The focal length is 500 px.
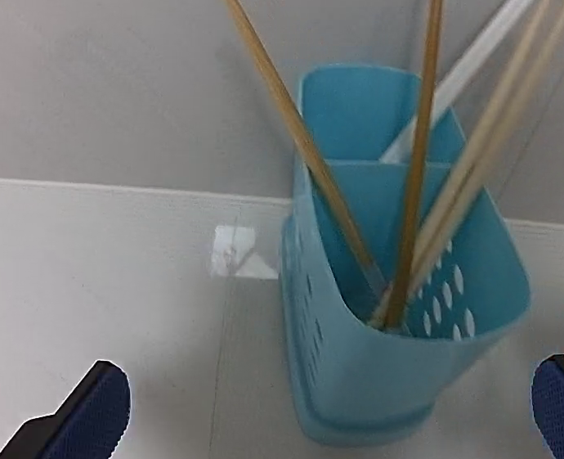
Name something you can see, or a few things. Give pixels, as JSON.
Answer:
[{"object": "blue utensil holder", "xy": [399, 323]}]

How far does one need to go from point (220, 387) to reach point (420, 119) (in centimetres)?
18.0

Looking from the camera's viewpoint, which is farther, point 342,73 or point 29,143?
point 29,143

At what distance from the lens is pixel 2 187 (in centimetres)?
35.4

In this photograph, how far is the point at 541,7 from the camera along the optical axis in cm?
20.0

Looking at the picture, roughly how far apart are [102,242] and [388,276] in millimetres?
198

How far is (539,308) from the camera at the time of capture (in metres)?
0.325

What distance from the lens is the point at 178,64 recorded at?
0.281m

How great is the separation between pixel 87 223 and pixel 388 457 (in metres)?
0.251

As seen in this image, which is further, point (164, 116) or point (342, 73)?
point (164, 116)

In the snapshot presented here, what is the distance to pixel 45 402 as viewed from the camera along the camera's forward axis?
0.843 ft

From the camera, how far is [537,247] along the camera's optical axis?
36.1 centimetres

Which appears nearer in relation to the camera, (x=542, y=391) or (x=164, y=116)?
(x=542, y=391)

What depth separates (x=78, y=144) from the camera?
1.079 feet

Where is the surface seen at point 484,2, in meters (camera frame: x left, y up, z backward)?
(-0.108, 0.124, -0.238)

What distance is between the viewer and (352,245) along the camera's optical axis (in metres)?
0.225

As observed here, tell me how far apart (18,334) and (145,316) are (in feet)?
0.280

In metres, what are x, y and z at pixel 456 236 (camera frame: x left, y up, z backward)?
(-0.085, -0.003, -0.235)
